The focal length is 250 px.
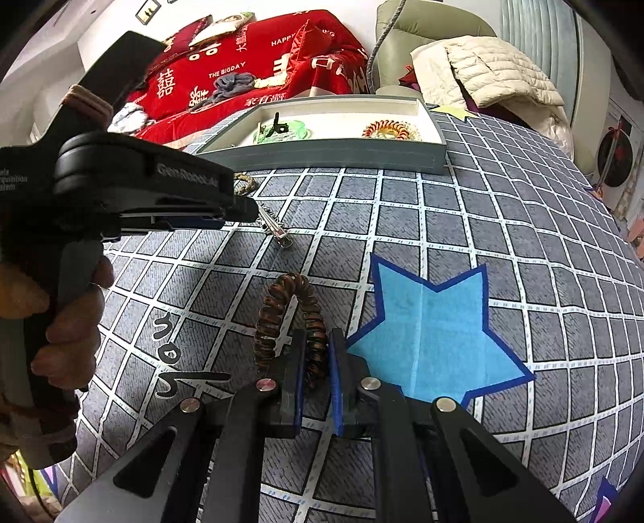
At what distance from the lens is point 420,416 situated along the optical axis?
6.3 centimetres

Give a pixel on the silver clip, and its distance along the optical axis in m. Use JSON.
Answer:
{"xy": [274, 230], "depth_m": 0.186}

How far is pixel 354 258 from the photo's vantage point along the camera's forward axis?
0.551ft

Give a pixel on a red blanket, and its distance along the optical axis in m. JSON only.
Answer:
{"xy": [249, 68], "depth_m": 1.152}

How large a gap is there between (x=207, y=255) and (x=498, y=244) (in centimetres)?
23.9

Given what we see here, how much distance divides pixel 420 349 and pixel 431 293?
0.039m

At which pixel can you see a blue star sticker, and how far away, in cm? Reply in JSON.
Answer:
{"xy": [434, 338], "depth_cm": 12.6}

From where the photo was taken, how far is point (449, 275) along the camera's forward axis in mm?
148

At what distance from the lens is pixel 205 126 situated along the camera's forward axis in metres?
1.022

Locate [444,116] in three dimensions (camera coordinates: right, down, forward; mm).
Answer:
(229, -281, 330)

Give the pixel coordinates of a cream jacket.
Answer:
(495, 68)

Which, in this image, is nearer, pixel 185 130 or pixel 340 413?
pixel 340 413

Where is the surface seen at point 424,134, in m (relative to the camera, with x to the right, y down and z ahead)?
(0.152, -0.196, 0.280)

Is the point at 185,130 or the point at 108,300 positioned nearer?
the point at 108,300

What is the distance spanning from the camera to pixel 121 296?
0.596ft

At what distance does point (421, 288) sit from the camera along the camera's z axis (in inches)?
5.74

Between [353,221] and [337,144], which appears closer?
[353,221]

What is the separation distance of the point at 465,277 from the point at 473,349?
0.167 ft

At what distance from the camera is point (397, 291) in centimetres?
14.8

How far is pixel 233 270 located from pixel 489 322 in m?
0.180

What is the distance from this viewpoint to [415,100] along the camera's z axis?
307 mm

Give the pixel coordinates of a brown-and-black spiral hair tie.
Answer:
(287, 318)
